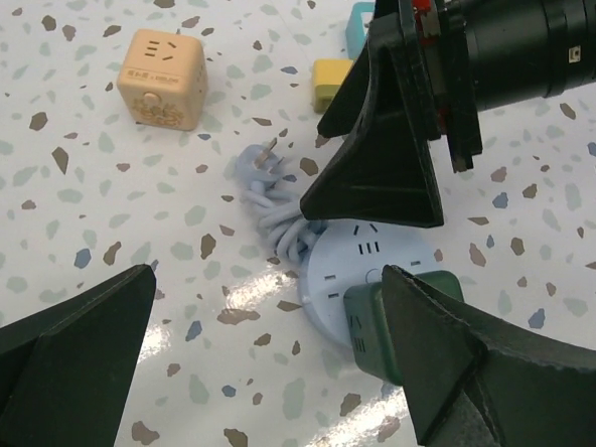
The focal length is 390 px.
If the tan-orange cube socket and the plug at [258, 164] were both pushed leftward across the camera's view, which of the plug or the tan-orange cube socket would be in the lead?
the tan-orange cube socket
Which side of the tan-orange cube socket, right or left from the camera's view, is farther from the plug for a hand to reach in?
left
If a banner gradually covered the image from the bottom up, which of the tan-orange cube socket or the plug would be hidden first?
the plug
